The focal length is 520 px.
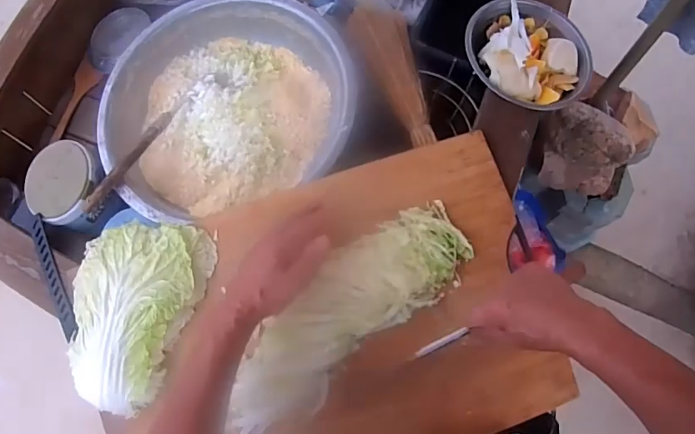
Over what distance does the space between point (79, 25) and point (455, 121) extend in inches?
30.17

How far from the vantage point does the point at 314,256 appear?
0.524 m

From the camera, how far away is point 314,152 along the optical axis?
0.778m

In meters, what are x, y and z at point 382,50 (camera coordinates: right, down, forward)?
(0.055, -0.275, 0.815)

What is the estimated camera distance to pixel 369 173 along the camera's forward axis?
638 mm

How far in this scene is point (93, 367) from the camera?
0.545 meters

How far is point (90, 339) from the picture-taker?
55.5cm

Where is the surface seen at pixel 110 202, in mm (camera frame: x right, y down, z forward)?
(-379, -26, 761)

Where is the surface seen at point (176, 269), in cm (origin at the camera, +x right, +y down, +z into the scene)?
(-20.7, 6.2, 59.6)

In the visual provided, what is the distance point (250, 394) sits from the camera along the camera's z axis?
1.874 ft

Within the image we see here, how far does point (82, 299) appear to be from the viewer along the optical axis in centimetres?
58.7

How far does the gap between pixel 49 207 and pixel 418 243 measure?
537mm

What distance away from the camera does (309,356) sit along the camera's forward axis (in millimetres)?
571

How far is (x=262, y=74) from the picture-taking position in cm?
81.8

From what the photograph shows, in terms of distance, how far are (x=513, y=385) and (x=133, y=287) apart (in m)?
0.474

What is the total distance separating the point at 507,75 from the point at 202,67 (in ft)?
1.635
